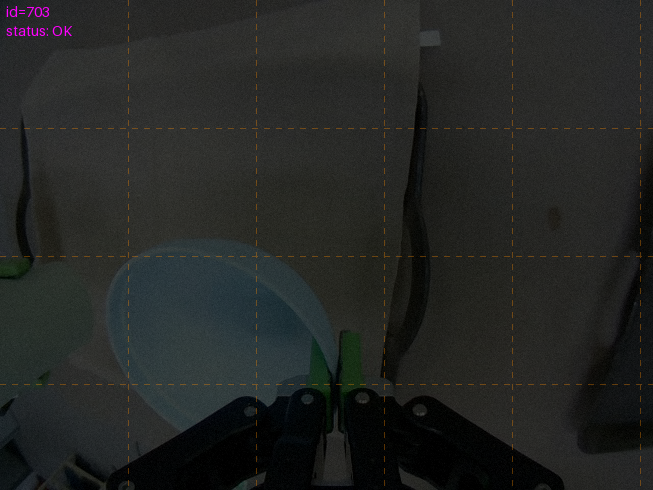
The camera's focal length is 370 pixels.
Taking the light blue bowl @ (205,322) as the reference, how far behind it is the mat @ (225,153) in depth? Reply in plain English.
The mat @ (225,153) is farther from the camera than the light blue bowl @ (205,322) by 87 millimeters.
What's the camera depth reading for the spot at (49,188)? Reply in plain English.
The depth at the spot at (49,188) is 305 millimeters.
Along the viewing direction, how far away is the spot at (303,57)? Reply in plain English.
From the viewpoint of this photo, the spot at (303,57) is 214 millimeters away.
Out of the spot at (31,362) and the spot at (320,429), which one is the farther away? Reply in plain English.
Between the spot at (31,362) and the spot at (320,429), the object deeper in the scene is the spot at (31,362).
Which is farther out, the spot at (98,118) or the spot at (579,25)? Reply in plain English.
Checking the spot at (98,118) against the spot at (579,25), the farther from the camera turns out to be the spot at (98,118).
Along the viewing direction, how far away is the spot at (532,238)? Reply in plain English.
The spot at (532,238) is at a depth of 233 millimeters.
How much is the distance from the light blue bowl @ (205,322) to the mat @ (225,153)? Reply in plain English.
The distance of the light blue bowl @ (205,322) from the mat @ (225,153) is about 137 millimeters.
